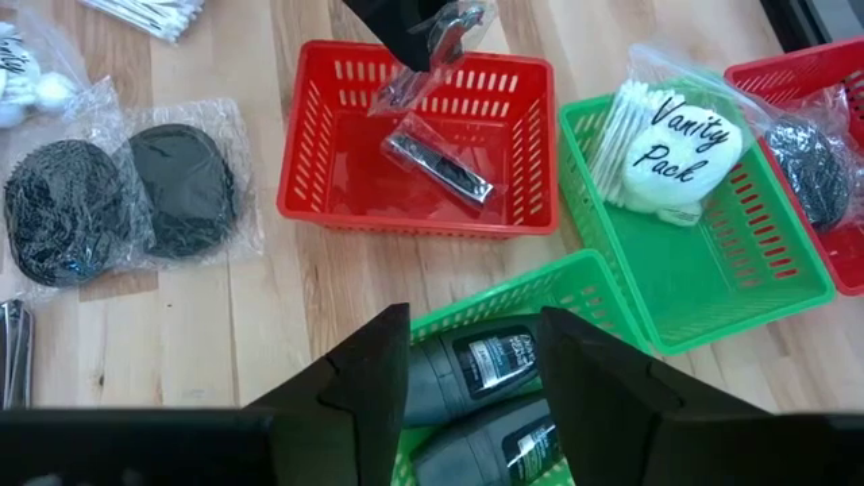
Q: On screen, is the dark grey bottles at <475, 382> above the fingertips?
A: no
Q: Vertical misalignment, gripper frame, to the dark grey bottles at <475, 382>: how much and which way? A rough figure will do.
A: down 9 cm
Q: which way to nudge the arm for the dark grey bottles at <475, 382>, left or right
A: right
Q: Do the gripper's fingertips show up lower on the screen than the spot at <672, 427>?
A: no
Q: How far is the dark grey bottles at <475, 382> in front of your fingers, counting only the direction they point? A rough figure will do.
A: 9 cm
